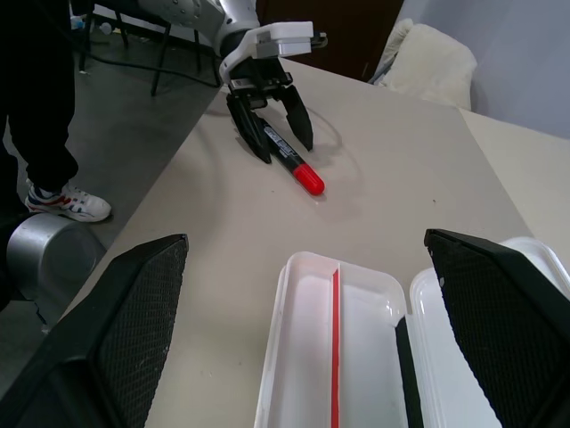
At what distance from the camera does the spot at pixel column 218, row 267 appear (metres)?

0.244

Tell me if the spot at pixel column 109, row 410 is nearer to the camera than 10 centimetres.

Yes

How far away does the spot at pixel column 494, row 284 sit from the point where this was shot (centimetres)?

7.2

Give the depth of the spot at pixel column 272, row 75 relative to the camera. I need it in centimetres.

37.8

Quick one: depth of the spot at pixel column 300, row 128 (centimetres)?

39.7

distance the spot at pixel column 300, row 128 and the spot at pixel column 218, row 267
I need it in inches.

8.4

